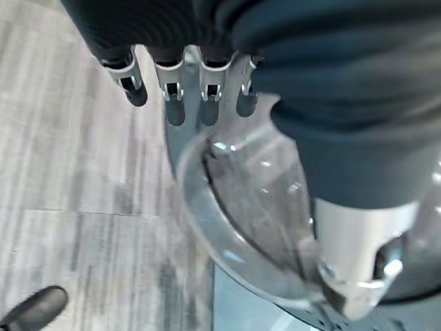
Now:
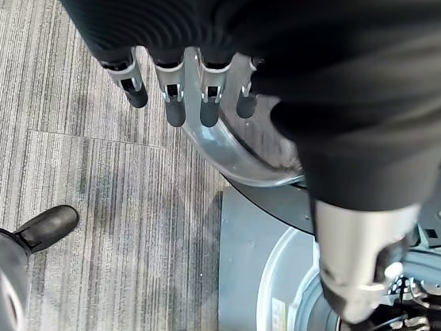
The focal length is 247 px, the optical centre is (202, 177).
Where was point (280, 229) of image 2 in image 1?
[276, 310]
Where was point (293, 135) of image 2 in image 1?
on the gripper
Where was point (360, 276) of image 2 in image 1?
on the gripper
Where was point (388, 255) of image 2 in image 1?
on the gripper
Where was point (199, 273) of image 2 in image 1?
out of view
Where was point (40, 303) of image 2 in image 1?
out of view
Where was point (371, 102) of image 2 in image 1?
on the gripper
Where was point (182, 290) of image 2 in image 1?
out of view
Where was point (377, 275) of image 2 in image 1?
on the gripper
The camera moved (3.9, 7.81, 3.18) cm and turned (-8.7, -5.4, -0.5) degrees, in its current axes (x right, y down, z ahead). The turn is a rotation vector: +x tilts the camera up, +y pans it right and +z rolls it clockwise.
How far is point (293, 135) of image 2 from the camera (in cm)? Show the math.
In image 1: it moves with the camera, so can't triangulate
Depth by eye ≈ 7.4 cm
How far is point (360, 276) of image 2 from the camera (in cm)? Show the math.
In image 1: it moves with the camera, so can't triangulate
Depth by eye ≈ 9.0 cm
